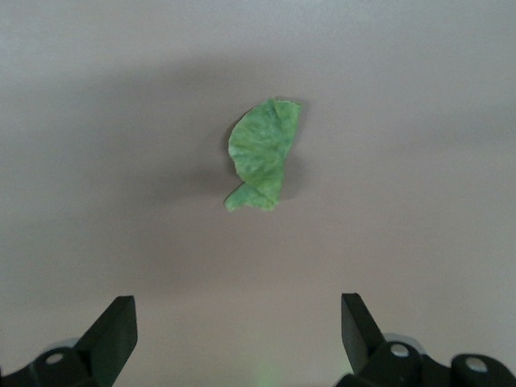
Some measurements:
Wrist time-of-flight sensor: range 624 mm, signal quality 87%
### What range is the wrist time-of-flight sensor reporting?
The sensor is reporting a range of 624 mm.

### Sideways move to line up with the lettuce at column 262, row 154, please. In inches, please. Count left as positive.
-0.5

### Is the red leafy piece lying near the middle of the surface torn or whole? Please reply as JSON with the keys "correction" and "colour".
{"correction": "The leafy piece is not red", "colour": "green"}

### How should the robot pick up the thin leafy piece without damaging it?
Close the fingers slowly and pinch it lightly, since a thin leaf can tear or bruise easily.

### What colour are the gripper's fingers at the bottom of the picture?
Black

